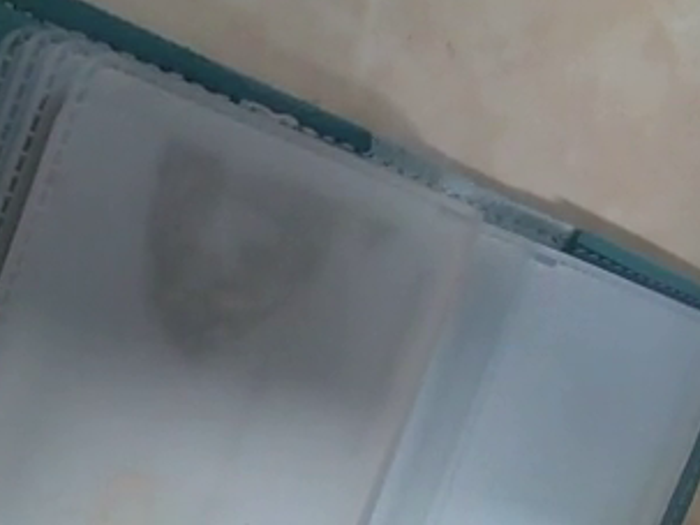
Tell me how far into the scene the credit cards at (x=176, y=493) sits, measured from the camera. Use millimeters. Roughly is fine. -> 105 mm
How much depth separates pixel (x=118, y=433) from pixel (x=548, y=343)? Use millimeters. Roughly is fine. -> 42 mm
Which of pixel (x=453, y=442) and pixel (x=211, y=52) is at the front, depth-wise? -> pixel (x=211, y=52)
depth from camera for pixel (x=114, y=331)
Use millimeters. Roughly is fine. -> 97 mm
